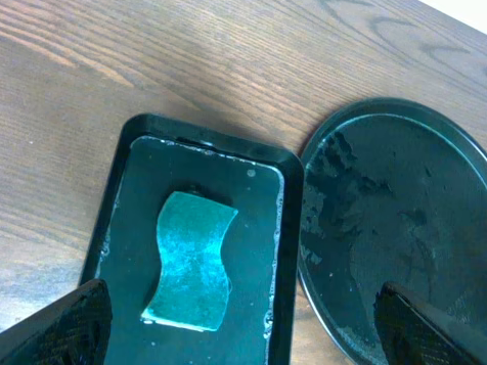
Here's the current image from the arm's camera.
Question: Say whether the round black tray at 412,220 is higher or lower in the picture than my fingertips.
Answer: higher

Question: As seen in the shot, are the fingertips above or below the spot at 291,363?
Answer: above

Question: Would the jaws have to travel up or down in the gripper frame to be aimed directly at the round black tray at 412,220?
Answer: down

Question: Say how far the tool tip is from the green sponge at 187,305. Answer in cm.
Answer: 21 cm

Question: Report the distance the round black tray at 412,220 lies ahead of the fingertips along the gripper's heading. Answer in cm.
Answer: 29 cm

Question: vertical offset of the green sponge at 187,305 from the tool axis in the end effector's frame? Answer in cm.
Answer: 15 cm down

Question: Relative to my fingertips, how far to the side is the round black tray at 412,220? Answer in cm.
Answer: 22 cm to the right

